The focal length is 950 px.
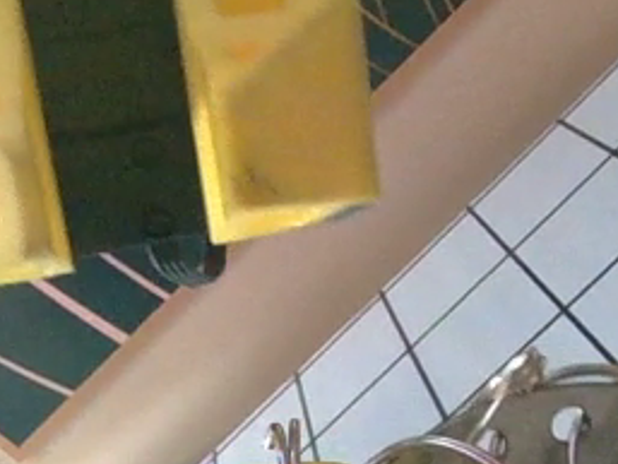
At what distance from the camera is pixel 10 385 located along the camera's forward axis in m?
0.850

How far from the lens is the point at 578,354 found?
0.552 metres

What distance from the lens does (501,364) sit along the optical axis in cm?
60.3

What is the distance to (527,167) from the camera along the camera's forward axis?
75.4 cm

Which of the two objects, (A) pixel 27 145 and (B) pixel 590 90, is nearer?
(A) pixel 27 145

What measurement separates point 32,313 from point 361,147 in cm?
74.2

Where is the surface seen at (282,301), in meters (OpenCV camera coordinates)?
(-0.024, 0.061, 0.856)

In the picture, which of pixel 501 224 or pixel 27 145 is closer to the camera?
pixel 27 145

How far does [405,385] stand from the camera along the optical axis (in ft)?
2.201

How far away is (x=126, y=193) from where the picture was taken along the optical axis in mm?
187

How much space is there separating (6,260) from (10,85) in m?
0.022

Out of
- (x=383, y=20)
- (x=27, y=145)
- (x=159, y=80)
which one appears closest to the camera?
(x=27, y=145)

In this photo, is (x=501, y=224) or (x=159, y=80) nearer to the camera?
(x=159, y=80)

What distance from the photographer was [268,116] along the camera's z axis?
120mm

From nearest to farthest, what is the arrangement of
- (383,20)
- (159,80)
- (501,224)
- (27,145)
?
(27,145), (159,80), (501,224), (383,20)

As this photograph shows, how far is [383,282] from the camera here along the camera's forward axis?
2.821 feet

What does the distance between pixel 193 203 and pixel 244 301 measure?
2.183 feet

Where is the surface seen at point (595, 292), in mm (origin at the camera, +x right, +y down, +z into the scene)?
(171, 35, 581)

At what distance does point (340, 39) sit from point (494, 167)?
70.9 cm

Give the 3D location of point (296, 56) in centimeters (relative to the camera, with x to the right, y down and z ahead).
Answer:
(-0.2, -2.3, 12.4)

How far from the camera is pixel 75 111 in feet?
0.592

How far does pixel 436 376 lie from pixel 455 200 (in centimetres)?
22.3

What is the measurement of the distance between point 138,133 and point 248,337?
689mm
